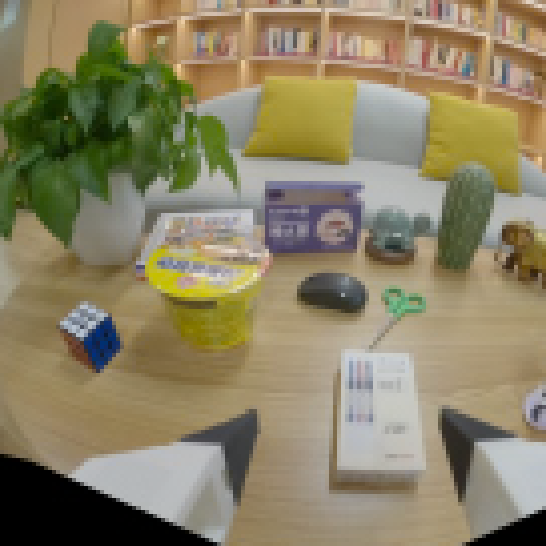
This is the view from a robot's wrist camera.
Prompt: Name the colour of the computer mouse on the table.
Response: Black

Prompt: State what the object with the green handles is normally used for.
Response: Cutting things such as paper

Prompt: From the viewpoint of this shot, is the surface at (451,447) under 20 centimetres away? Return a boolean.
Response: True

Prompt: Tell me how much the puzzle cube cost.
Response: I can't tell the cube's price from the photo.

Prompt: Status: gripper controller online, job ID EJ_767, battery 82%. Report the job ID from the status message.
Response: EJ_767

